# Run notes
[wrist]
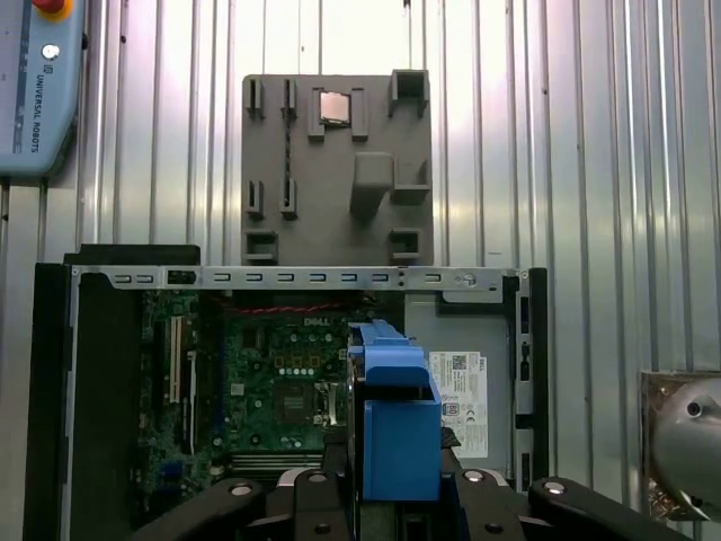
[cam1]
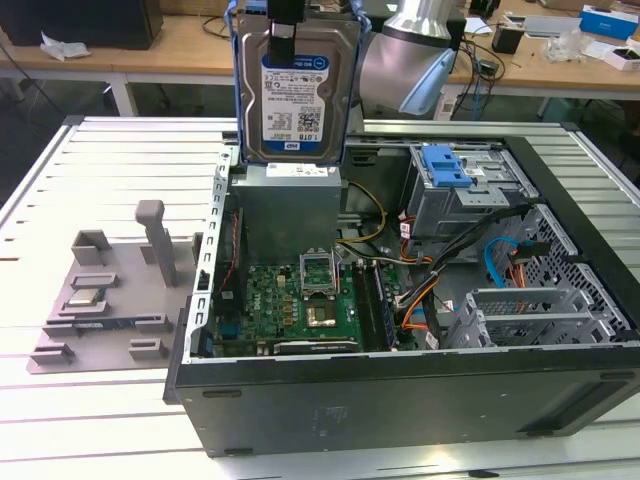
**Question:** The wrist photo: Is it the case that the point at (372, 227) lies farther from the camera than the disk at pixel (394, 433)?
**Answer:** Yes

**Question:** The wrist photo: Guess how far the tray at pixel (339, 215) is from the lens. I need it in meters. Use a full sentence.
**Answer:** The distance from the camera to the tray at pixel (339, 215) is 0.49 meters.

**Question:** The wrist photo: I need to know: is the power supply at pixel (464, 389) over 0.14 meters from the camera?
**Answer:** Yes

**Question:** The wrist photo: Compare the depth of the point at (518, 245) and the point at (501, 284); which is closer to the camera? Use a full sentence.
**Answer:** Weighing the point at (518, 245) against the point at (501, 284) for camera distance, the nearer is the point at (501, 284).

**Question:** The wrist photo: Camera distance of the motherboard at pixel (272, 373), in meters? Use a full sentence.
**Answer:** The distance between the lens and the motherboard at pixel (272, 373) is 0.46 meters.

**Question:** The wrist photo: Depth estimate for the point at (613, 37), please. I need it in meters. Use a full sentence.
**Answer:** The camera is separated from the point at (613, 37) by 0.52 meters.

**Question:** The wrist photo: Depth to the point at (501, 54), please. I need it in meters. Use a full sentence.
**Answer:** From the lens, the point at (501, 54) is about 0.51 meters away.

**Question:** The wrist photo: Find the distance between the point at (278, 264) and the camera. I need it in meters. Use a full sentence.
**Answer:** The point at (278, 264) appears at a camera distance of 0.48 meters.

